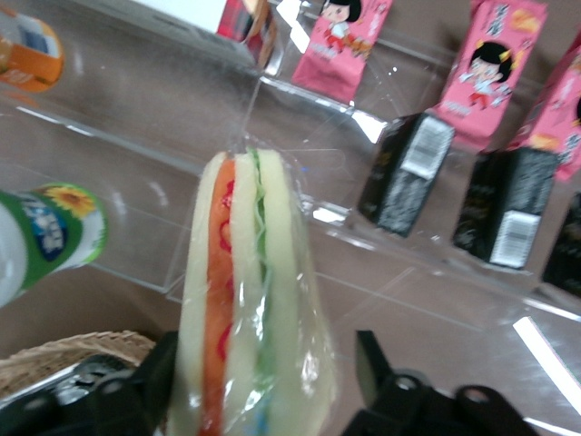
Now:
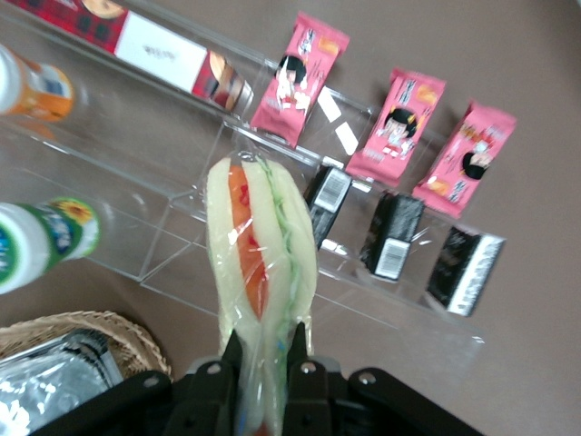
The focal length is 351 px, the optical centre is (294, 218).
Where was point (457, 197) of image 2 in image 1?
[570, 156]
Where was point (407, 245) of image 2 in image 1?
[535, 219]
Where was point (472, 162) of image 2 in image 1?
out of view
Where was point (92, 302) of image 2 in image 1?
[107, 320]
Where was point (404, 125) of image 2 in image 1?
[496, 66]
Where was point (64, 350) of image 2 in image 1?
[77, 384]
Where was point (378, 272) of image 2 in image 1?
[494, 259]
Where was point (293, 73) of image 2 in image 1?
[346, 8]
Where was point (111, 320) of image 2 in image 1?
[131, 341]
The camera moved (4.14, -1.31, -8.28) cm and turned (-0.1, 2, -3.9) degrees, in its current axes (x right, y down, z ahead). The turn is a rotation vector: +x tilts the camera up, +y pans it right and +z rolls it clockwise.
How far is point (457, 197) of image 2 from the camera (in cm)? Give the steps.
In image 1: (570, 156)
Lens distortion: small
Corrected for the turn = (570, 156) rotated by (0.1, -2, 3.9) degrees = (554, 175)
Parallax in x = 554 − 457 = 97 px
Pixels from centre = 554 − 294 = 260 px
Depth = (focal length × move right − pixels from centre × move ahead) ÷ parallax = (351 × 4.14 − 260 × (-8.28)) ÷ 97 = (1453.14 − (-2152.8)) ÷ 97 = 3605.94 ÷ 97 = 37.2 cm
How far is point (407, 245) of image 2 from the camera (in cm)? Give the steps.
In image 1: (535, 219)
Lens distortion: small
Corrected for the turn = (535, 219) rotated by (0.1, -2, 3.9) degrees = (517, 234)
Parallax in x = 517 − 407 = 110 px
Pixels from centre = 517 − 294 = 223 px
Depth = (focal length × move right − pixels from centre × move ahead) ÷ parallax = (351 × 4.14 − 223 × (-8.28)) ÷ 110 = (1453.14 − (-1846.44)) ÷ 110 = 3299.58 ÷ 110 = 30.0 cm
